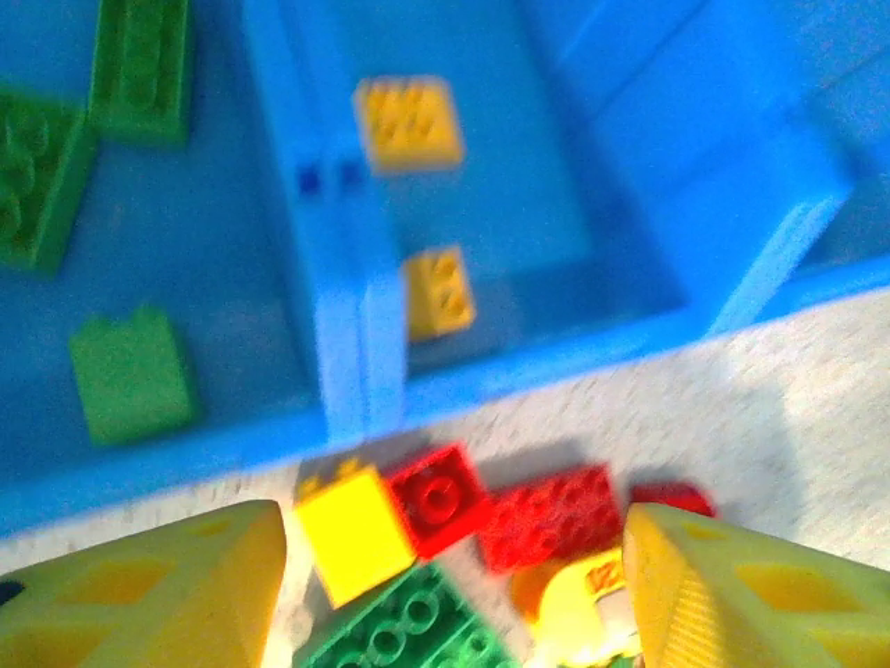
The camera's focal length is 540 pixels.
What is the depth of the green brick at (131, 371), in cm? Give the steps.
Actual size ≈ 4.0 cm
Edge pixels: (119, 323), (148, 436)
Size in pixels = √((148 − 119)² + (436 − 323)²) = 117 px
Depth = focal length × actual size / size in pixels = 540 × 4.0 / 117 = 18.5 cm
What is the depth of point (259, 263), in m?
0.229
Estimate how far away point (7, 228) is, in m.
0.190
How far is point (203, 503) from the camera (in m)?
0.212
